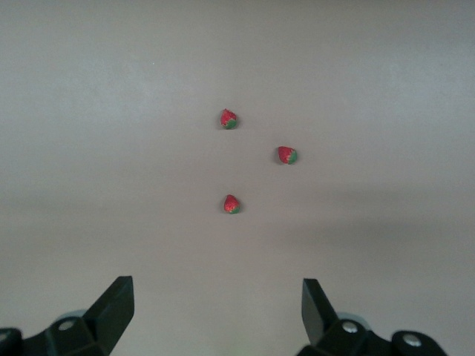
In the gripper's forward direction, the gap from the tips to the bumpy strawberry seen at (287,155) measures 38.3 centimeters.
The lateral and vertical move bringing the gripper in line with the bumpy strawberry seen at (287,155) is 10.5 centimeters to the right and 6.0 centimeters up.
